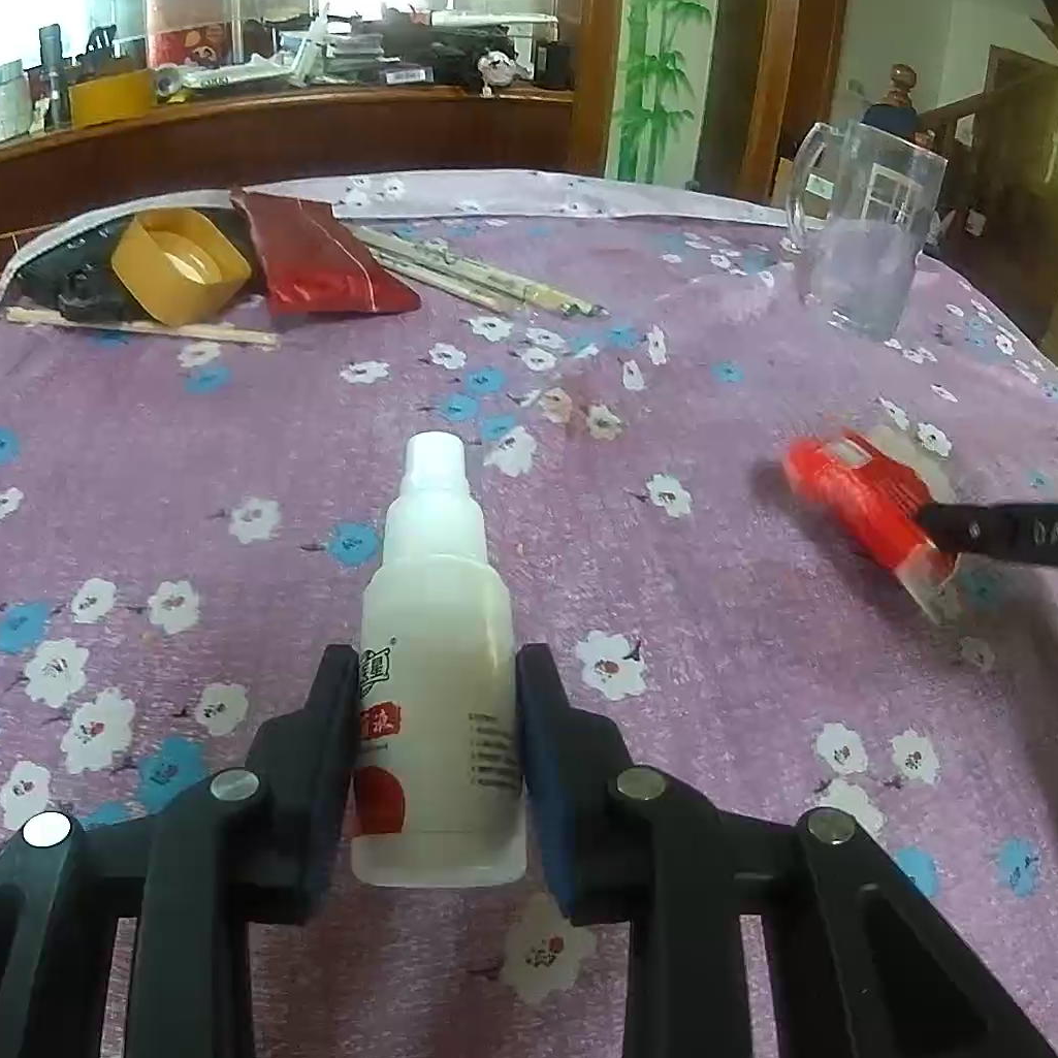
Q1. Determine the physical width of the bottle at (440,780).
1) 27 mm 2) 16 mm
A1. 1) 27 mm

